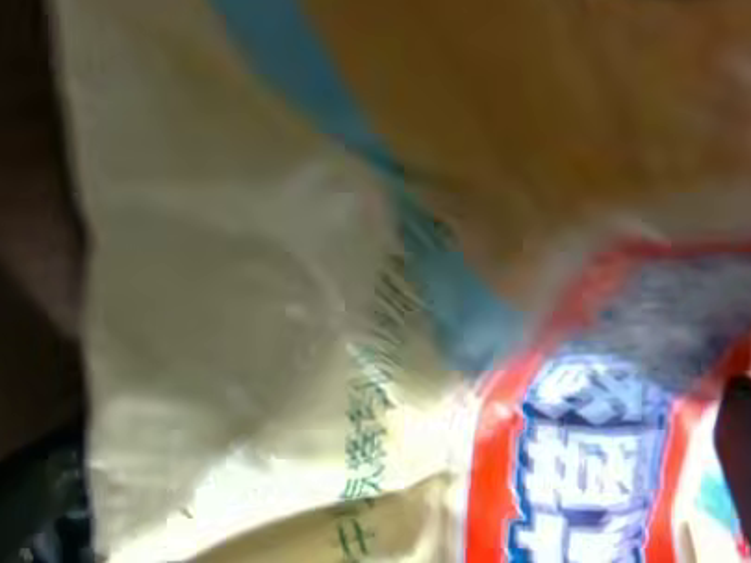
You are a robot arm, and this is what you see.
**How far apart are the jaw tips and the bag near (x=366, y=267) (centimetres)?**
3.2 centimetres

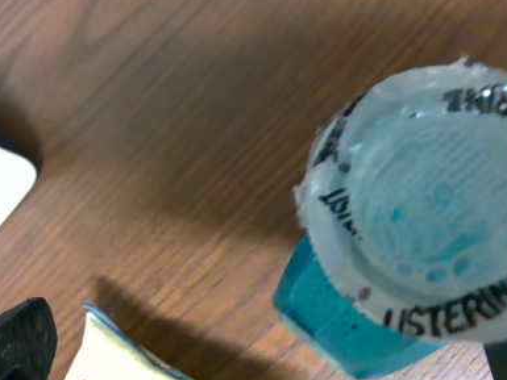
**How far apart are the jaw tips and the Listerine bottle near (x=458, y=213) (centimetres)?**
5.2 centimetres

